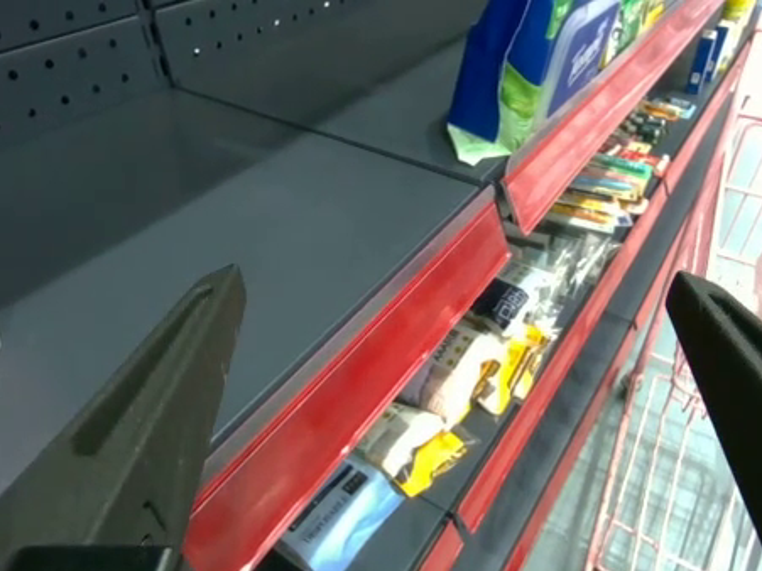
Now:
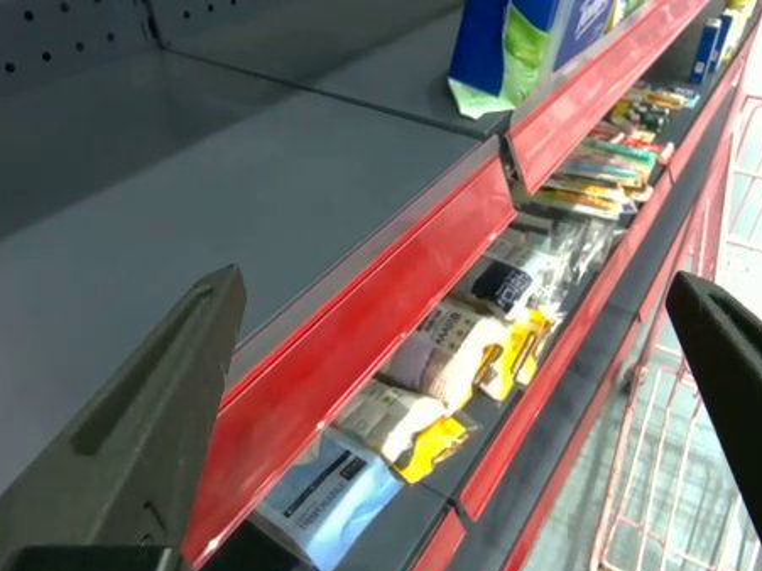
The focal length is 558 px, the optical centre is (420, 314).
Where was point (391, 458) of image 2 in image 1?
[391, 473]
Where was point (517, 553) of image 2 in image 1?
[516, 557]
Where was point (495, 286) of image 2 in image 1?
[493, 303]
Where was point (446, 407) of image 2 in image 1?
[445, 422]
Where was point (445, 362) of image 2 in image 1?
[444, 378]
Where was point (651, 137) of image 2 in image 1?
[647, 149]
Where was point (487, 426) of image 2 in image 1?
[485, 440]
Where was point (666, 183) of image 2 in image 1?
[662, 194]
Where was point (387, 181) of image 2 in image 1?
[390, 231]
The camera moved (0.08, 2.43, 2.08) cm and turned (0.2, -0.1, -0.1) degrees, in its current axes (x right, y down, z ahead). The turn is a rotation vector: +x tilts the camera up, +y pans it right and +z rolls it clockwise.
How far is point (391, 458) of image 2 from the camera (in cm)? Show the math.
Match in image 1: (391, 473)
Lens distortion: small
Without the rotation = (391, 473) rotated by (-0.2, 0.1, 0.1) degrees = (392, 475)
Shift in y = 475 - 458 = 17 px
Pixels from centre = 475 - 314 = 161 px
Depth = (focal length * move down - pixels from centre * move ahead) / shift = (558 * 2.43 - 161 * 2.08) / 17 = (1355.94 - 334.88) / 17 = 1021.06 / 17 = 60.1 cm
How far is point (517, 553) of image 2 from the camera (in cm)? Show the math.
Match in image 1: (516, 557)
Lens distortion: small
Without the rotation = (516, 557) rotated by (-0.2, 0.1, 0.1) degrees = (517, 560)
Shift in y = 560 - 553 = 7 px, too small to triangulate
Depth ≈ 97.3 cm
